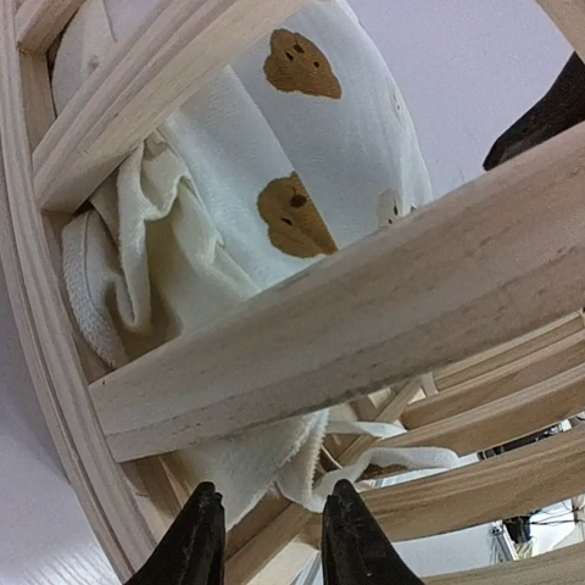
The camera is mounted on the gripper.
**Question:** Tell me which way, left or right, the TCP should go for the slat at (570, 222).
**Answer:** Looks like right.

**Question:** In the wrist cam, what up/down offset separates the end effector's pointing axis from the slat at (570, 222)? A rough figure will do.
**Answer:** Go 74 mm up.

